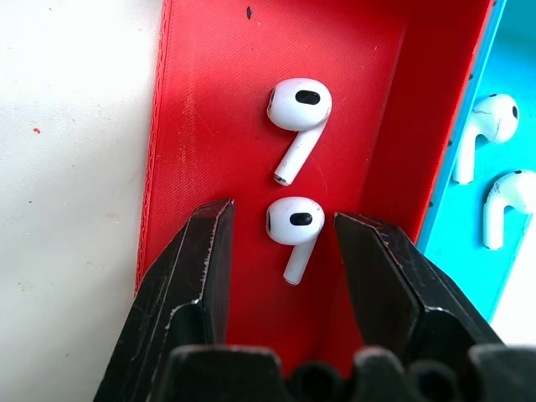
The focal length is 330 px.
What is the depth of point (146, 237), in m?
0.102
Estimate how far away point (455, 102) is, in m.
0.079
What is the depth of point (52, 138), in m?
0.091
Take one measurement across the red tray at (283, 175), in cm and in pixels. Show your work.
Real span ≈ 7.7 cm
Edge pixels: (148, 162), (431, 190)
Span in the image = √((431 - 148)² + (190 - 162)²) = 284 px
